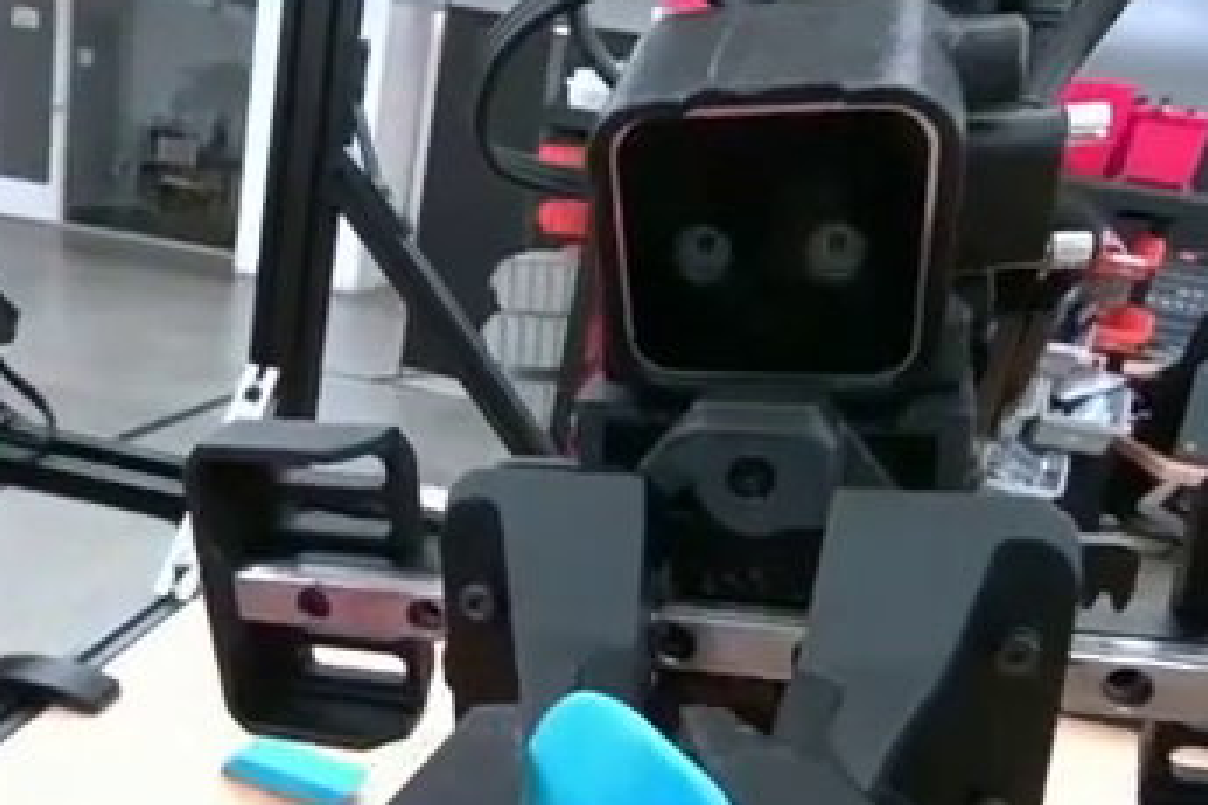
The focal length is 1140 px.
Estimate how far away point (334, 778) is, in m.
0.442
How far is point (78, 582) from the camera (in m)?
2.513
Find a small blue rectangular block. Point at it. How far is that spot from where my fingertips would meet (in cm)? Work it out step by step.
Where the fingertips would meet: pixel (596, 750), depth: about 10.9 cm
Small blue rectangular block: pixel (285, 768), depth: about 44.1 cm
Forward = object depth - fingertip depth = 44.1 - 10.9 = 33.2 cm
Right of the fingertips: about -8.9 cm
Down from the fingertips: about 6.4 cm
Distance = sqrt(forward^2 + right^2 + down^2) = sqrt(33.2^2 + (-8.9)^2 + 6.4^2) = 35.0 cm
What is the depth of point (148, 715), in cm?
47.9
